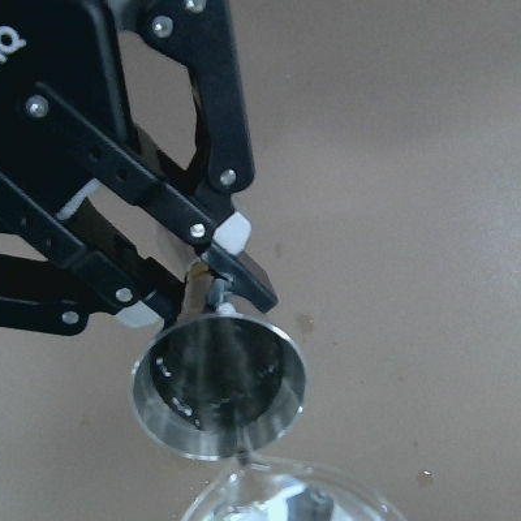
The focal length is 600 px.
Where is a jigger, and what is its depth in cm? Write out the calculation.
Location: (222, 386)
Edges: (145, 427), (294, 344)
Span in pixels = sqrt((294 - 145)^2 + (427 - 344)^2) = 171 px
Actual span ≈ 4.7 cm
Distance from the camera = focal length * actual span / span in pixels = 600 * 4.7 / 171 = 16.5 cm
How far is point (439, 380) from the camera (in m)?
0.402
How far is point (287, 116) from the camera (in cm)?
34.8
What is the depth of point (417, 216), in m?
0.369
